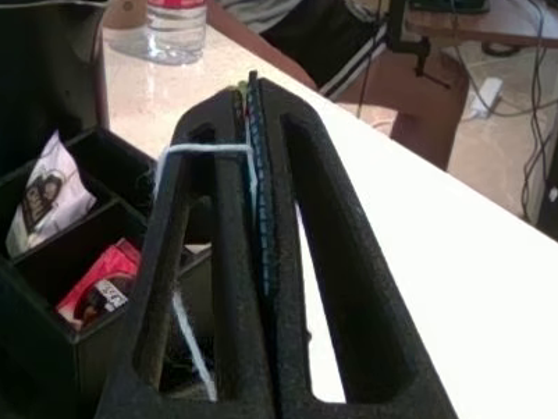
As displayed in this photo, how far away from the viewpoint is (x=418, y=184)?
761 mm

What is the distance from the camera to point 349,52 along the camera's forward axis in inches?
61.33

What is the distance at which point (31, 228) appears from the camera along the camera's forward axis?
1.804 ft

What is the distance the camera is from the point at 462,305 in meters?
0.615

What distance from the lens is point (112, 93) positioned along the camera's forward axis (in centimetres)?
89.9

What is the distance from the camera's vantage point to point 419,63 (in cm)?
150.2

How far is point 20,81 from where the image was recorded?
22.96 inches

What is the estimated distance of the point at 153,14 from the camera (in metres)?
0.954

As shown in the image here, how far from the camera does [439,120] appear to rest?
5.325 feet
